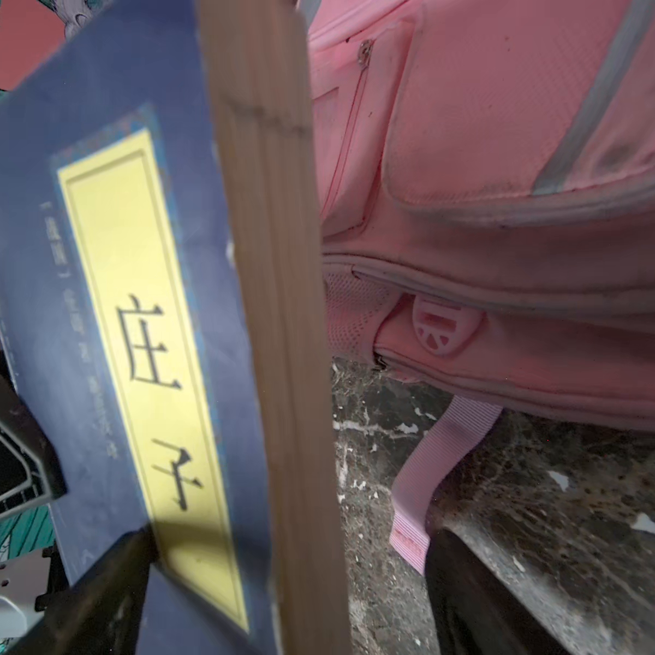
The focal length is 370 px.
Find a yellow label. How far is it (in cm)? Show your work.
Location: (111, 185)
Edge pixels: (103, 149), (199, 594)
Span in the image = sqrt((199 - 103)^2 + (594 - 149)^2) = 455 px
Physical span ≈ 8.8 cm
Depth = focal length * physical span / span in the image = 370 * 8.8 / 455 = 7.2 cm
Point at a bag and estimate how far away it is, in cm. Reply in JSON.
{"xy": [563, 160], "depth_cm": 10.5}
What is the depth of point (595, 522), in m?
0.142
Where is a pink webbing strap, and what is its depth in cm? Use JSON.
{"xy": [460, 428], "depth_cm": 18.9}
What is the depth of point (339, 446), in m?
0.270
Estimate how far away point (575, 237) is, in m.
0.111
